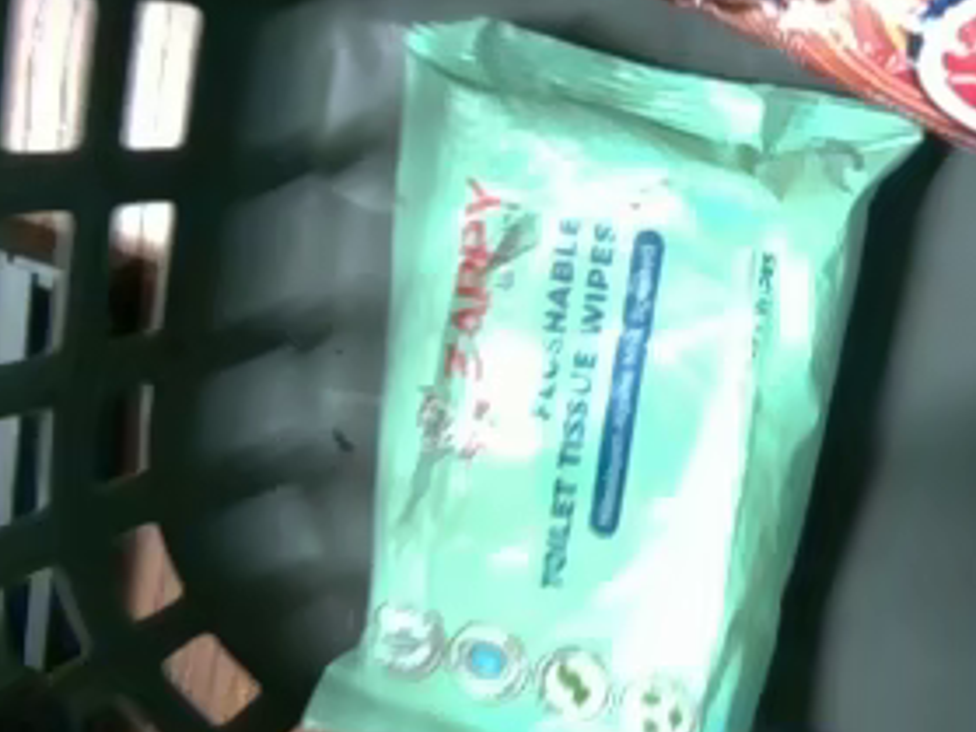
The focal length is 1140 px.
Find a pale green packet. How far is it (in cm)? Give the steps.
Location: (631, 197)
Edges: (390, 386), (809, 470)
Size in the image = √((809 - 390)² + (470 - 386)²) = 427 px
Real size ≈ 7.0 cm
Depth = focal length · real size / size in the image = 1140 · 7.0 / 427 = 18.7 cm
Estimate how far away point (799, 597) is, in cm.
19.8
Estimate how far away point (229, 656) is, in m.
0.229
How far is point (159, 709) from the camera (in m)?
0.210
